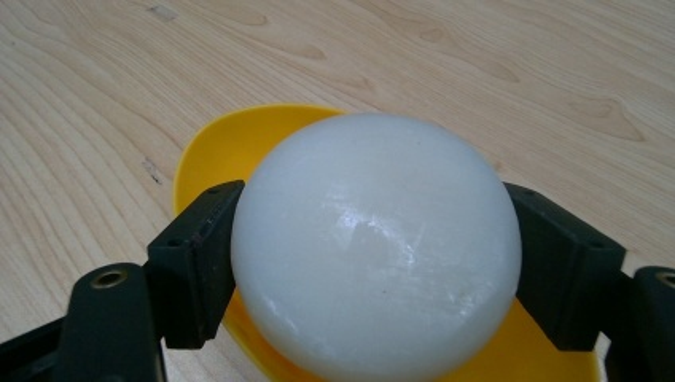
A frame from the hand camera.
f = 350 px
**Tell me the distance from the viewpoint to pixel [288, 187]. Report lengths in centimeters. Roughly is fine.**
About 8 cm.

**I need to know which is nearer the camera, pixel [424, 156] or pixel [354, 80].**
Pixel [424, 156].

**What's the distance to pixel [390, 343] from the camera position, in centimeters? Roughly is fine.**
About 6 cm.

